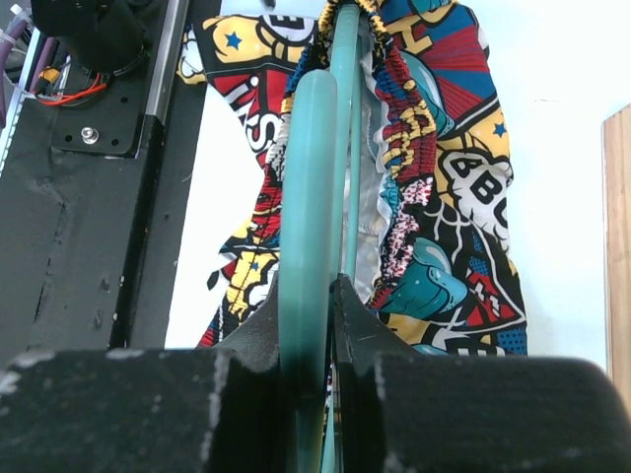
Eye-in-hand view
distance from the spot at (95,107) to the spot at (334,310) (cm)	33
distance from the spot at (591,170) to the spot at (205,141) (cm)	34
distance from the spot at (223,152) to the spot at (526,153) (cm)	27
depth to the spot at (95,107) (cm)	33
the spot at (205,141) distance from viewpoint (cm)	34
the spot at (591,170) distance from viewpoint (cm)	34
